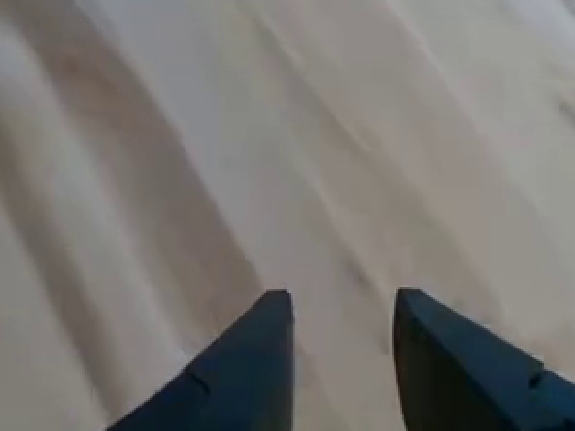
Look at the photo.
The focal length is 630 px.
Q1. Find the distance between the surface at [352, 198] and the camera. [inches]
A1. 11.9in

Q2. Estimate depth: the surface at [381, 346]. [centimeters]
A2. 28.1cm

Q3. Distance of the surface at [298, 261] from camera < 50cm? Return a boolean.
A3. true

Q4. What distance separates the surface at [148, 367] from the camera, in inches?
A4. 10.8in

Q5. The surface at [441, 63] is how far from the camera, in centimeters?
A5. 32.9cm

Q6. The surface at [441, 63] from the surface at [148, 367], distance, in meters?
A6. 0.209m

